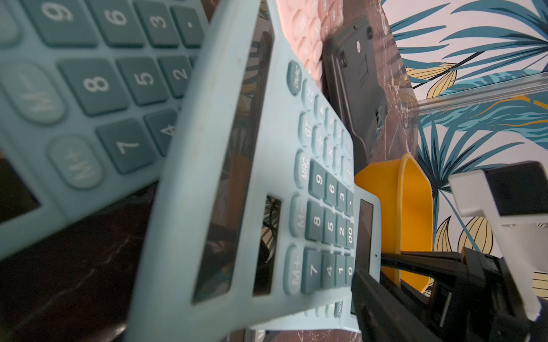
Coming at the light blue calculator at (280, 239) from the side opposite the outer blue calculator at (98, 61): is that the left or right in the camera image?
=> right
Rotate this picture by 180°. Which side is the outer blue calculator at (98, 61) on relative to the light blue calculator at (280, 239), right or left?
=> right
